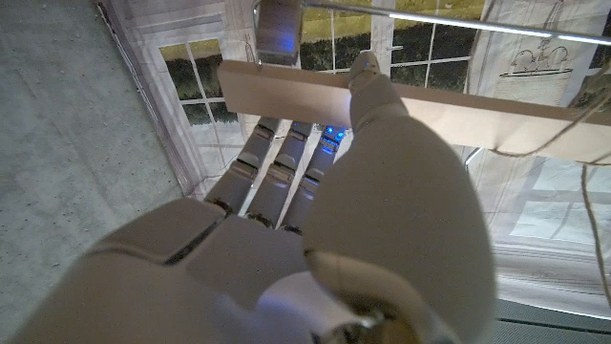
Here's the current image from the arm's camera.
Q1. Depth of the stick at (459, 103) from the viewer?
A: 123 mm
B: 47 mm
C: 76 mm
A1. A: 123 mm

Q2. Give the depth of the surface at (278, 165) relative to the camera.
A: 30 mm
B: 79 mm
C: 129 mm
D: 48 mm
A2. C: 129 mm

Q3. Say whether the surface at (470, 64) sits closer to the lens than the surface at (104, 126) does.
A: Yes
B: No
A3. A: Yes

